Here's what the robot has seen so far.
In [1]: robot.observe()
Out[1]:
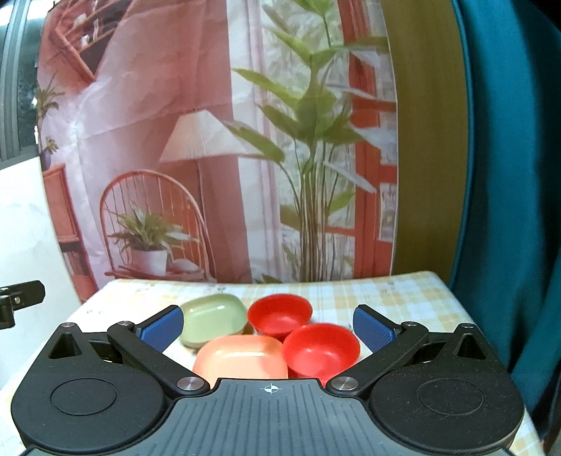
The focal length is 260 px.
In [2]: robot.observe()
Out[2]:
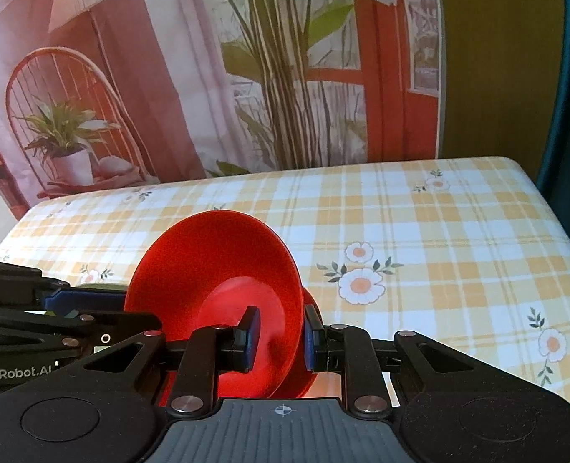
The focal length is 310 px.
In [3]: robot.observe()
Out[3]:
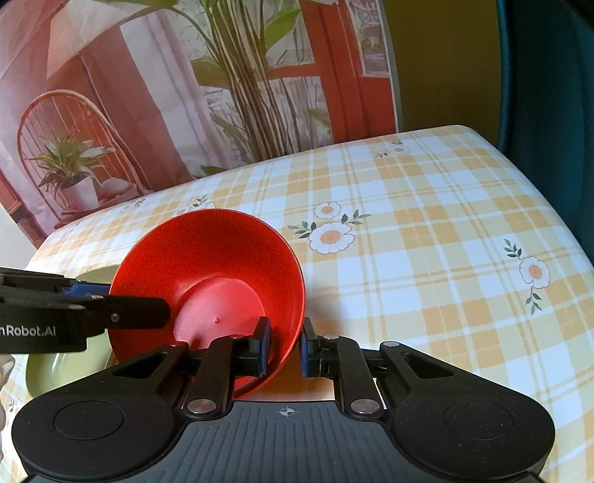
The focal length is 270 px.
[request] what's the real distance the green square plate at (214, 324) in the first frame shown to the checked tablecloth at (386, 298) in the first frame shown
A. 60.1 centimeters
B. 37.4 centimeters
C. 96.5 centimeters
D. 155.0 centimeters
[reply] B.
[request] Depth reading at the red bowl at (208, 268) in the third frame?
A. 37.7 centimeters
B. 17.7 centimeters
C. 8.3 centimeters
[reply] B.
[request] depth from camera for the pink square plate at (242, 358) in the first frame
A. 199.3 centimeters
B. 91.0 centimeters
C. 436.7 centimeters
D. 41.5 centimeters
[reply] D.
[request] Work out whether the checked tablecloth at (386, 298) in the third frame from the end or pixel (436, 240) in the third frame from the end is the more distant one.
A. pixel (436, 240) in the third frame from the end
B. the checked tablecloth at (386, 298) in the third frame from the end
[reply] A.
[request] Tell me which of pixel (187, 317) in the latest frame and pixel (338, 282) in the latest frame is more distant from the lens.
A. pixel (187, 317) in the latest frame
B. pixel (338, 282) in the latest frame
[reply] B.
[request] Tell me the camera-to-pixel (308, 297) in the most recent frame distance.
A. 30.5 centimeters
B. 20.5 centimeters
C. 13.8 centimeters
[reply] B.
